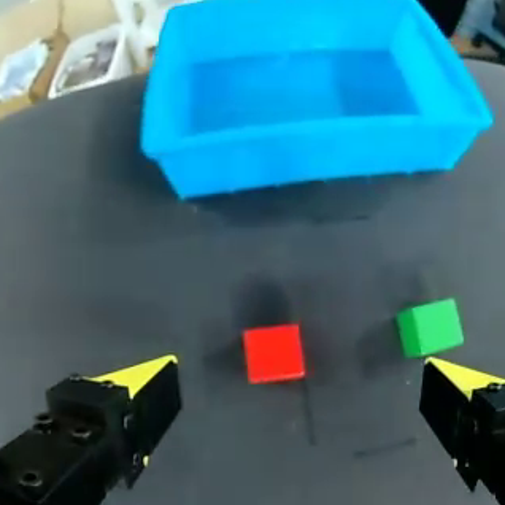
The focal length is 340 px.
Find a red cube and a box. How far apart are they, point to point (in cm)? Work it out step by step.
Red cube: pixel (273, 353), depth ≈ 17.7 cm
Box: pixel (310, 89), depth ≈ 28.0 cm
Gap across the image ≈ 19.8 cm
Depth gap = 28.0 − 17.7 = 10.3 cm
Total distance = √(gap across the image² + depth gap²) = √(19.8² + 10.3²) = 22.3 cm
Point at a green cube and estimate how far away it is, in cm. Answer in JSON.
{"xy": [429, 324], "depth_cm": 18.6}
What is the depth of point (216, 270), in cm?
22.1
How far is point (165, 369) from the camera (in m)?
0.096
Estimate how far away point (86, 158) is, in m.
0.248
